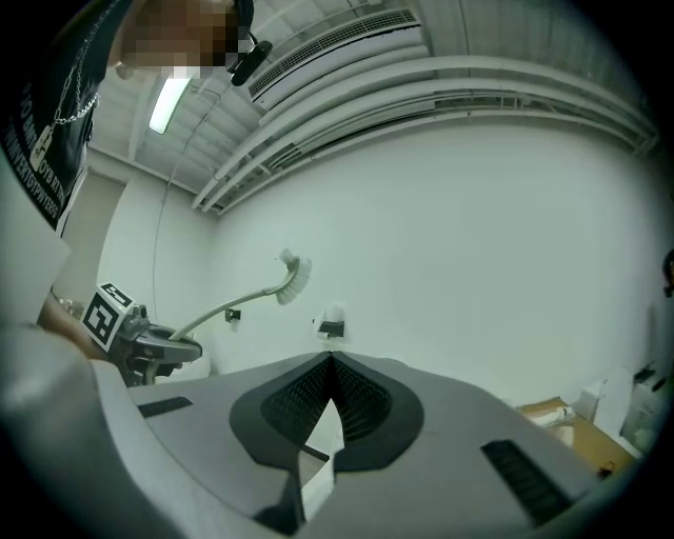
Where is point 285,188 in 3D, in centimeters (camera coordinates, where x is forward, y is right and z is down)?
(145.2, -49.0, -83.0)

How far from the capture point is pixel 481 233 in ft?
2.12

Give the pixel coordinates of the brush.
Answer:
(288, 277)

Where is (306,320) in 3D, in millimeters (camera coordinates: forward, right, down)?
(1031, -187, 322)

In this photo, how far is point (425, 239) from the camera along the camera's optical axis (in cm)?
78.6

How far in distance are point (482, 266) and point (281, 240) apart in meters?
1.38

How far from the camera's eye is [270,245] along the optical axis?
1.37 meters

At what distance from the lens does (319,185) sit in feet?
4.06

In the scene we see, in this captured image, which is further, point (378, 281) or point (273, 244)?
point (273, 244)

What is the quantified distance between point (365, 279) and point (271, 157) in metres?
1.51

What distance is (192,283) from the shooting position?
1762mm

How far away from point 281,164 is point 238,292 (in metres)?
1.38

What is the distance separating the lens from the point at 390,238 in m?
0.88

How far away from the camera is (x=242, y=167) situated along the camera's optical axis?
134.0 cm

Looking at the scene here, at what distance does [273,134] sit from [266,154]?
0.624 feet

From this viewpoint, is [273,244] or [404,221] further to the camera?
[273,244]

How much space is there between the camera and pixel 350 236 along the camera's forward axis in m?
1.01
